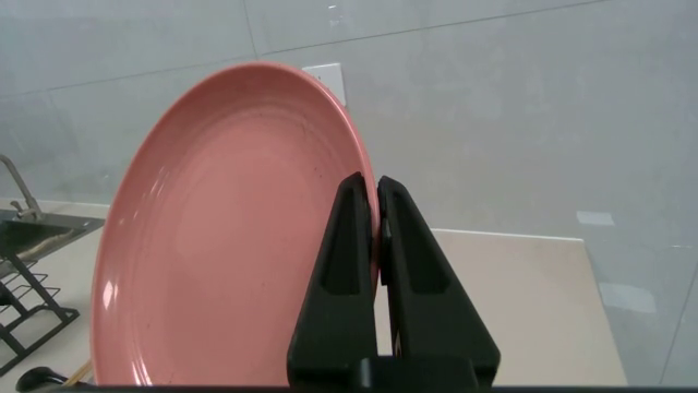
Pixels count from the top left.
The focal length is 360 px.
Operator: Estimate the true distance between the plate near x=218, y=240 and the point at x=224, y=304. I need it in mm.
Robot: 30 millimetres or so.
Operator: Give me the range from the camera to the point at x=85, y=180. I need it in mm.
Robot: Roughly 1239 millimetres from the viewpoint.
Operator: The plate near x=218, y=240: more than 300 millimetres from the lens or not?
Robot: No
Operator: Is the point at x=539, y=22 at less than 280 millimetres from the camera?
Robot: No
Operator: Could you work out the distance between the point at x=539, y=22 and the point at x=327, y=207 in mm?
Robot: Looks like 549 millimetres.
